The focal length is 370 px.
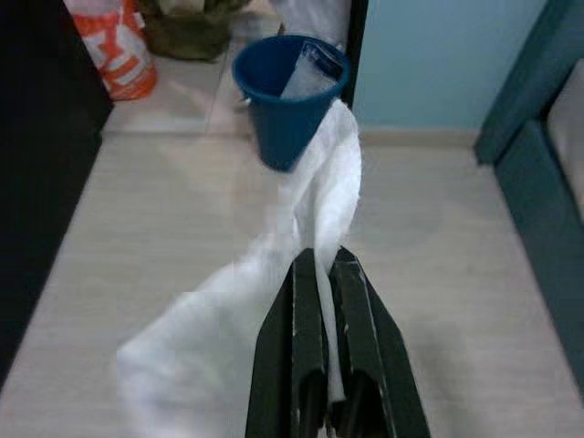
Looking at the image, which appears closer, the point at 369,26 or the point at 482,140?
the point at 369,26

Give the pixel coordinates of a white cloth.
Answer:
[321,180]

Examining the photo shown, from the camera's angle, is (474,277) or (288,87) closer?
(474,277)

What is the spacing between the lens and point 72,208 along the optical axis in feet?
3.347

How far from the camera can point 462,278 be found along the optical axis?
908 millimetres

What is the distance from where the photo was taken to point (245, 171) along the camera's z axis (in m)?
1.115

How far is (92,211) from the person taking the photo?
1.031 metres

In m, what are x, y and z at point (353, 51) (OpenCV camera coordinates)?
(0.153, -0.424, 0.934)

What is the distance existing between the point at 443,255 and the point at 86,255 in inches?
36.07

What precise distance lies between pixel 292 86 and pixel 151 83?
22.97 inches

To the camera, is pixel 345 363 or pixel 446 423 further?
pixel 446 423

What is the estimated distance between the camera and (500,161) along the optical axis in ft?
3.505

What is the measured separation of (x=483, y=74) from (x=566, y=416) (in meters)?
0.817

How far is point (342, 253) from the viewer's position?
94mm

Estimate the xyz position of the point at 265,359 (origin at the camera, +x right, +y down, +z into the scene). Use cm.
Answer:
(-0.5, 2.7, 7.0)

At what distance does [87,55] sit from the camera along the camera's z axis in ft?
3.700

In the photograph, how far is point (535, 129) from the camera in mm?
923

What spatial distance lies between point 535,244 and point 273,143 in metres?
0.714
